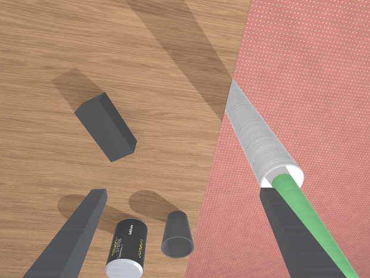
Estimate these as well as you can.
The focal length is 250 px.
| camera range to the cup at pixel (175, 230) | 50.3 cm |
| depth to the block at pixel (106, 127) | 40.6 cm |
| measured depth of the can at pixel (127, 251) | 48.7 cm |
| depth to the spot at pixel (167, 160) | 49.3 cm |
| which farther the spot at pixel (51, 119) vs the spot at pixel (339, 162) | The spot at pixel (339, 162) |
